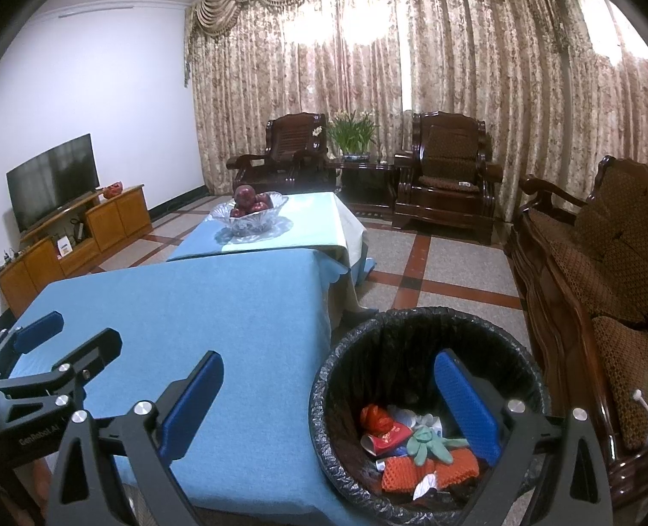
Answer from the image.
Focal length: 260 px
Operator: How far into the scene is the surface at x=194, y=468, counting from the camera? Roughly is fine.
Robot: Approx. 22cm
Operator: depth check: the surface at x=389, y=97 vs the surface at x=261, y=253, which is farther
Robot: The surface at x=389, y=97
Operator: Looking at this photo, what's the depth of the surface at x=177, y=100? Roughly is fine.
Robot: Approx. 287cm
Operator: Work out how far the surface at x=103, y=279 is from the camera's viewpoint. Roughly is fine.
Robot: Approx. 66cm
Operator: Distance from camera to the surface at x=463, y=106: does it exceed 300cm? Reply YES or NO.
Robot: NO
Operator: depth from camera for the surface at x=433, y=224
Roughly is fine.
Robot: Approx. 208cm
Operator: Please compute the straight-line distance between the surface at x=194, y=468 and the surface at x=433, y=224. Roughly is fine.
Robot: Approx. 223cm
